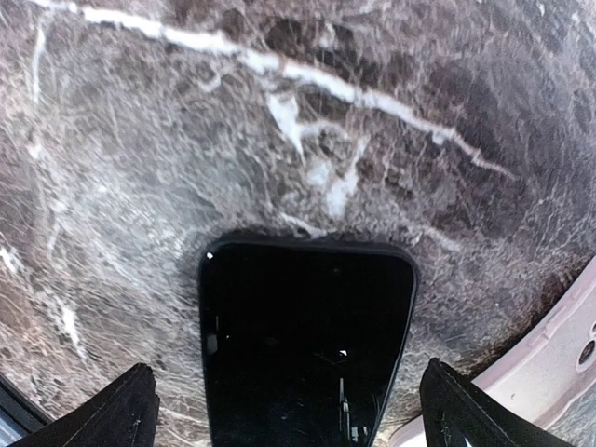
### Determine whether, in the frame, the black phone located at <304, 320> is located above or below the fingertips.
above

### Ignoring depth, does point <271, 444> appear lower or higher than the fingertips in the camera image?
lower

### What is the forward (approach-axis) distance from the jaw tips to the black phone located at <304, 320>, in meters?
0.020 m

